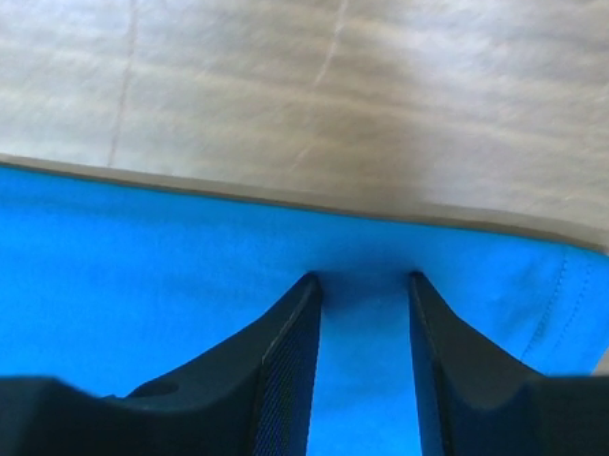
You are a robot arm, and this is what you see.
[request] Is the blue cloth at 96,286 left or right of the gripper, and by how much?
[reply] left by 7.4 centimeters
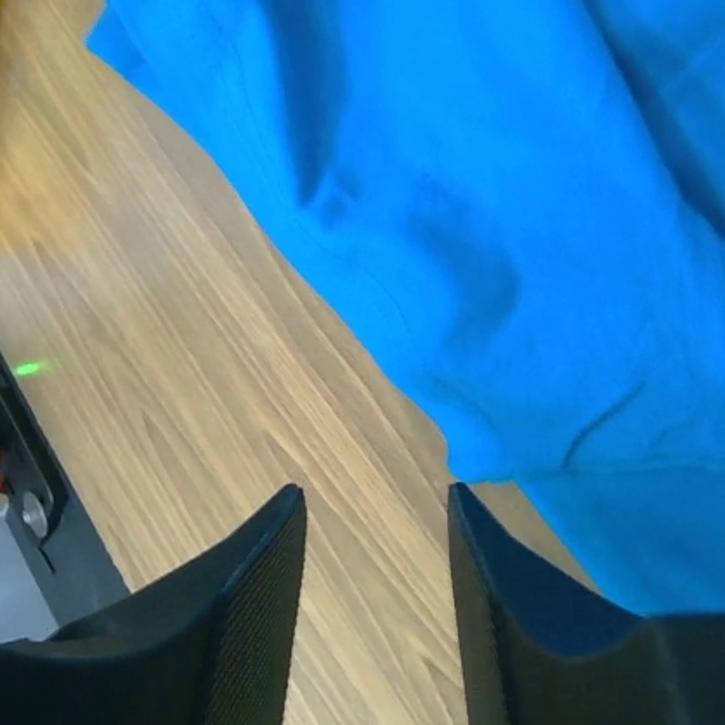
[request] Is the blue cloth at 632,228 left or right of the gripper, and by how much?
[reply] right by 4.8 centimeters
